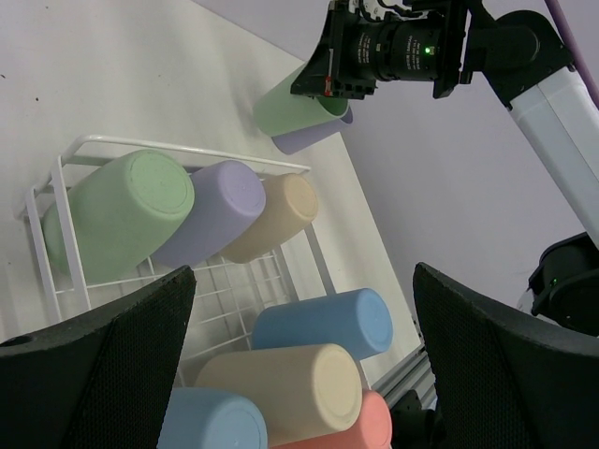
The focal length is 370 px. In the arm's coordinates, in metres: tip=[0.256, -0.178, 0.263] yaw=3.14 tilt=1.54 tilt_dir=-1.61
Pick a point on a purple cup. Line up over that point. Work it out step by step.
Purple cup: pixel (229, 203)
Where the gripper would land: (68, 381)
Error right in the picture ~ 0.025 m
Error up in the picture ~ 0.111 m
Picture right, in the arm's axes = (cos(yaw), sin(yaw)) = (cos(3.14), sin(3.14)) = (-1.000, 0.002)
Picture up, in the arm's axes = (-sin(yaw), cos(yaw)) = (-0.002, -1.000)
Move = error right * picture right + error up * picture up = 0.025 * (-1.000, 0.002) + 0.111 * (-0.002, -1.000) = (-0.025, -0.111) m
Target = tip + move = (0.256, -0.178) + (-0.025, -0.111) = (0.231, -0.289) m
Distance to move = sqrt((-0.025)**2 + (-0.111)**2) = 0.114 m
Lined up before the move (within 0.02 m)? 0.114 >= 0.02, so no
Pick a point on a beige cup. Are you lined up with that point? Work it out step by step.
Beige cup: pixel (292, 201)
Where the gripper would land: (68, 381)
Error right in the picture ~ 0.093 m
Error up in the picture ~ 0.153 m
Picture right, in the arm's axes = (cos(yaw), sin(yaw)) = (cos(3.14), sin(3.14)) = (-1.000, 0.002)
Picture up, in the arm's axes = (-sin(yaw), cos(yaw)) = (-0.002, -1.000)
Move = error right * picture right + error up * picture up = 0.093 * (-1.000, 0.002) + 0.153 * (-0.002, -1.000) = (-0.093, -0.153) m
Target = tip + move = (0.256, -0.178) + (-0.093, -0.153) = (0.163, -0.331) m
Distance to move = sqrt((-0.093)**2 + (-0.153)**2) = 0.179 m
Lined up (within 0.02 m)? 0.179 >= 0.02, so no
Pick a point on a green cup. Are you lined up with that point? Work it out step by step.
Green cup: pixel (282, 112)
Where the gripper would land: (68, 381)
Error right in the picture ~ 0.117 m
Error up in the picture ~ 0.363 m
Picture right, in the arm's axes = (cos(yaw), sin(yaw)) = (cos(3.14), sin(3.14)) = (-1.000, 0.002)
Picture up, in the arm's axes = (-sin(yaw), cos(yaw)) = (-0.002, -1.000)
Move = error right * picture right + error up * picture up = 0.117 * (-1.000, 0.002) + 0.363 * (-0.002, -1.000) = (-0.118, -0.363) m
Target = tip + move = (0.256, -0.178) + (-0.118, -0.363) = (0.138, -0.541) m
Distance to move = sqrt((-0.118)**2 + (-0.363)**2) = 0.382 m
Lined up (within 0.02 m)? 0.382 >= 0.02, so no
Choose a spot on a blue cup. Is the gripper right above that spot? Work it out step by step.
Blue cup: pixel (352, 320)
Where the gripper would land: (68, 381)
Error right in the picture ~ 0.159 m
Error up in the picture ~ 0.051 m
Picture right, in the arm's axes = (cos(yaw), sin(yaw)) = (cos(3.14), sin(3.14)) = (-1.000, 0.002)
Picture up, in the arm's axes = (-sin(yaw), cos(yaw)) = (-0.002, -1.000)
Move = error right * picture right + error up * picture up = 0.159 * (-1.000, 0.002) + 0.051 * (-0.002, -1.000) = (-0.159, -0.051) m
Target = tip + move = (0.256, -0.178) + (-0.159, -0.051) = (0.097, -0.229) m
Distance to move = sqrt((-0.159)**2 + (-0.051)**2) = 0.167 m
Lined up (within 0.02 m)? 0.167 >= 0.02, so no
